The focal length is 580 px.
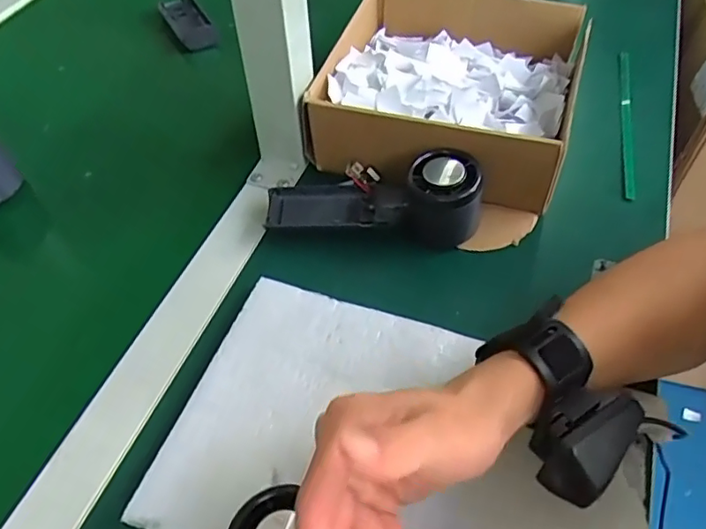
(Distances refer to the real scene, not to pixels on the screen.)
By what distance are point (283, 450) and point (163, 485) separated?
69 millimetres

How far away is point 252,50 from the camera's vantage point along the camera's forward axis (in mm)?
431

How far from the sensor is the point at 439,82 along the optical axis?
47.4cm

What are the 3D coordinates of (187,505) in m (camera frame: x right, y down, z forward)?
(-0.092, 0.134, 0.323)

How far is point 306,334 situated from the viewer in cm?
39.3

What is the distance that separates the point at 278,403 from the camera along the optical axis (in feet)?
1.194

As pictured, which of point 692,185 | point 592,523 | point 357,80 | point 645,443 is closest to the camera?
point 592,523

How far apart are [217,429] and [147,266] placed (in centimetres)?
31.9

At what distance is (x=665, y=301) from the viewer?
12.95 inches

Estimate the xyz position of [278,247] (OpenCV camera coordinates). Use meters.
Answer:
(-0.058, -0.013, 0.452)

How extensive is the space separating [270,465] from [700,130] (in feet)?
2.332

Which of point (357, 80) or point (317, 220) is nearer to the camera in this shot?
point (317, 220)

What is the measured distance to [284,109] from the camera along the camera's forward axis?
1.516 ft

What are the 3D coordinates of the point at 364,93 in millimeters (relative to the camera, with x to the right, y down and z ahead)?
(9, -140, 476)

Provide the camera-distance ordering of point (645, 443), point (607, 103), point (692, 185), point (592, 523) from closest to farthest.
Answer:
point (592, 523) < point (645, 443) < point (607, 103) < point (692, 185)

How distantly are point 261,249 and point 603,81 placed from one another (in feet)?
1.361

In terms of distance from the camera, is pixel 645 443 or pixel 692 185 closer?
pixel 645 443

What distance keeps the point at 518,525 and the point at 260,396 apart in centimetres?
16.8

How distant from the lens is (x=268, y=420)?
1.171ft

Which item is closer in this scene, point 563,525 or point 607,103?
point 563,525

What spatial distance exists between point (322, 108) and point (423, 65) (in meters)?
0.101

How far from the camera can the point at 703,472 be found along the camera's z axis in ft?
3.491

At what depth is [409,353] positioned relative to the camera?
381mm
